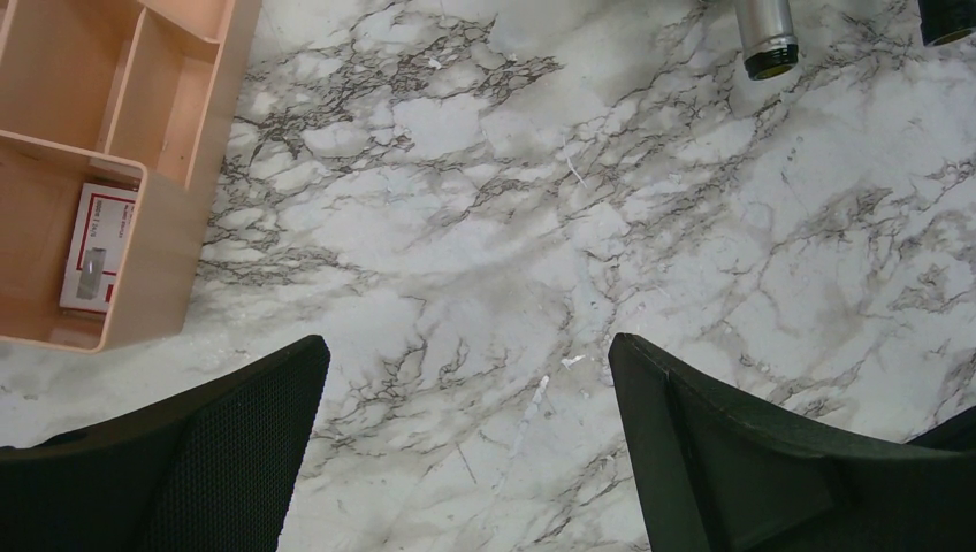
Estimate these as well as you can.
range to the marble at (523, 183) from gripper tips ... 216 millimetres
